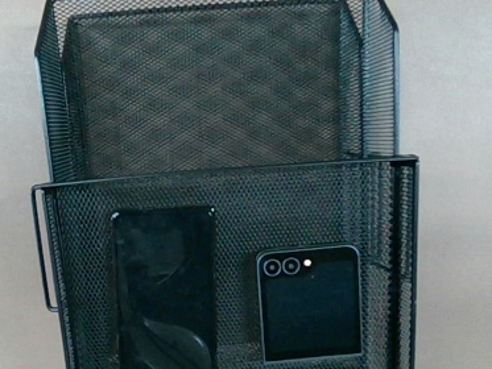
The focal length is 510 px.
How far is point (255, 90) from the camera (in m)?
0.47
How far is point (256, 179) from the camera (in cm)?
34.9
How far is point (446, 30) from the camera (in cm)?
45.8
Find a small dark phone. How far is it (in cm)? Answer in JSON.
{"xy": [162, 245], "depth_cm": 34.9}
